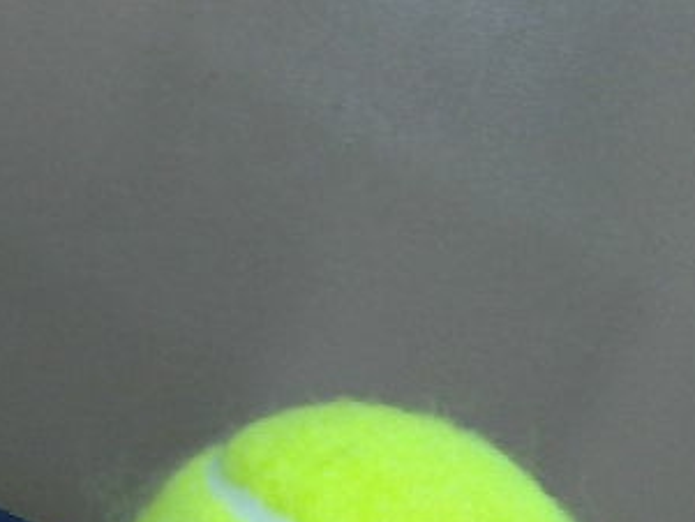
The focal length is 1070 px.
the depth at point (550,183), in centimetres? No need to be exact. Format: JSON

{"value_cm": 35}

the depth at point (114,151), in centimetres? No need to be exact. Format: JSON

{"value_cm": 34}

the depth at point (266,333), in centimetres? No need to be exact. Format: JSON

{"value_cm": 34}

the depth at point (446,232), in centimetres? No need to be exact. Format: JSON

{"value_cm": 35}

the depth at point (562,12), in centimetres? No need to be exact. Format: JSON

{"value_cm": 35}

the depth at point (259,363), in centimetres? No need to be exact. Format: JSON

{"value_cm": 34}

